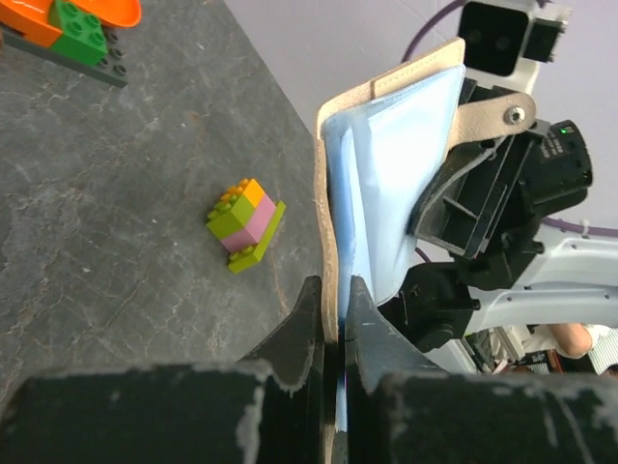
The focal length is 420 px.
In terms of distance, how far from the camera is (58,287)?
0.826 ft

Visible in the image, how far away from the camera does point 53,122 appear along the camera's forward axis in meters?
0.293

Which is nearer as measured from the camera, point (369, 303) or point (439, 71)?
point (369, 303)

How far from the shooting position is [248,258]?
372mm

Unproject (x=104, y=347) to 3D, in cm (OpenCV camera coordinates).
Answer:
(-12.2, 6.9, 25.9)

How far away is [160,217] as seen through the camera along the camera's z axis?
33.8 cm

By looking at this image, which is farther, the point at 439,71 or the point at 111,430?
the point at 439,71

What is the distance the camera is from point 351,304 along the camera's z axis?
11.0 centimetres

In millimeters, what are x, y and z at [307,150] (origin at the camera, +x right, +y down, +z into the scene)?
(-1, -124, 640)

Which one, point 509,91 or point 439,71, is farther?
point 509,91

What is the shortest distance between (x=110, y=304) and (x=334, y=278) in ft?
0.691

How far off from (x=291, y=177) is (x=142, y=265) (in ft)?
0.934

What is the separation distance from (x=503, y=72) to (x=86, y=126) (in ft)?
0.961

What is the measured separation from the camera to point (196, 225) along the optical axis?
1.212ft

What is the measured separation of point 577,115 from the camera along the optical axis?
1.977ft

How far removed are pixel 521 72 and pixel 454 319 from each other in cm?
26.0

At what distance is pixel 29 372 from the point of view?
222mm
